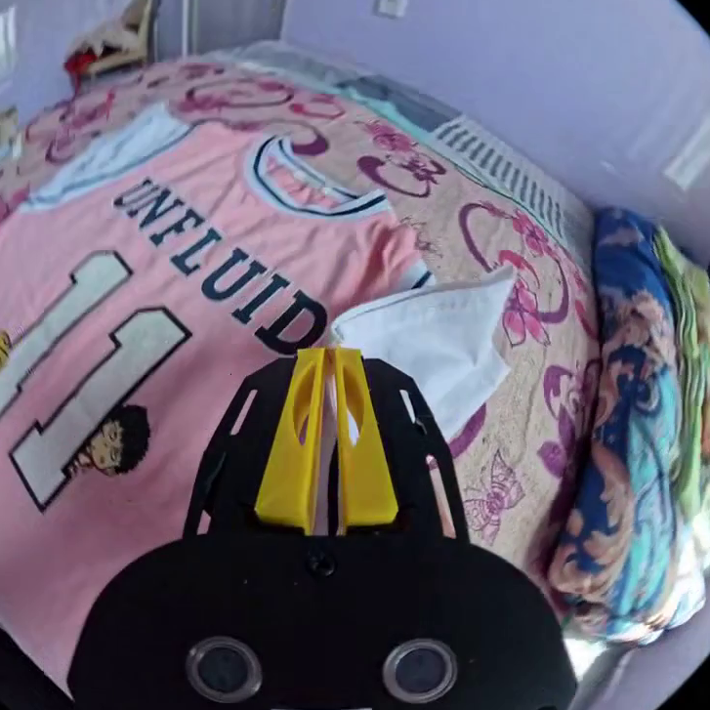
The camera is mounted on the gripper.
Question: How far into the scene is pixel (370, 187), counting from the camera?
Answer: Approximately 14.9 in.

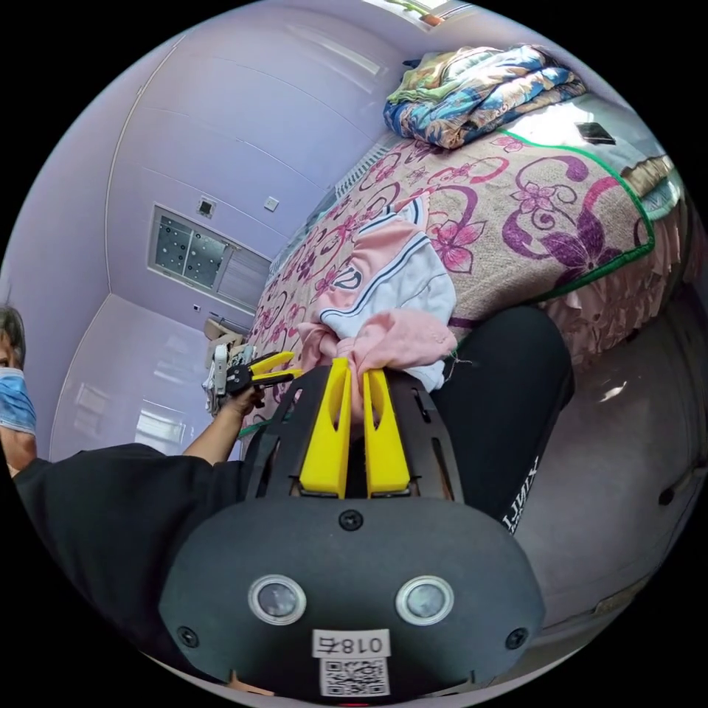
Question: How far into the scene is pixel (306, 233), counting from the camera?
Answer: Approximately 53.1 in.

